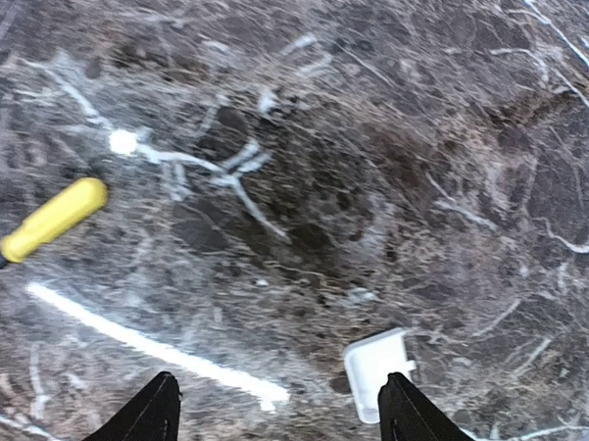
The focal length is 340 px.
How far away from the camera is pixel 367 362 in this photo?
18.0cm

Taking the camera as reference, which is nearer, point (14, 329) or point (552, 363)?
point (14, 329)

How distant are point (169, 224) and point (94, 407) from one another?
5.54 inches

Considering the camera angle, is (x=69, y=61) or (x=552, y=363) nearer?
(x=69, y=61)

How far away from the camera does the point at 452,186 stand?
185 millimetres

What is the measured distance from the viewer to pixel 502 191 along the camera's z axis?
187mm

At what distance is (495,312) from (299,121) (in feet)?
0.57

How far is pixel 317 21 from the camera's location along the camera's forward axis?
7.03 inches

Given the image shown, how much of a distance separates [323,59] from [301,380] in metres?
0.19

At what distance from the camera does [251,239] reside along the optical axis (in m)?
0.18

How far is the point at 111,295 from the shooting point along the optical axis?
17.5cm

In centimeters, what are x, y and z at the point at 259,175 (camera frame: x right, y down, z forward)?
(-1.9, -2.4, 17.9)

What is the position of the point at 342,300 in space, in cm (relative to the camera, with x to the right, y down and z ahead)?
(2.7, 4.4, 18.2)

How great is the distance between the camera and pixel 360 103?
18.1 cm

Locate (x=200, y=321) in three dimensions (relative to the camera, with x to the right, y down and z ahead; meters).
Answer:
(-0.053, 0.057, 0.178)

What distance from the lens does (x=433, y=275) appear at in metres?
0.18

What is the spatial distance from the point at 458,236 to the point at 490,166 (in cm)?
5.1

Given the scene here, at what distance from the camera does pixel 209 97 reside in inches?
6.94

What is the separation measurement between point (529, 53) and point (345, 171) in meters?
0.18

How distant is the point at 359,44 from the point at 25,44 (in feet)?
0.78
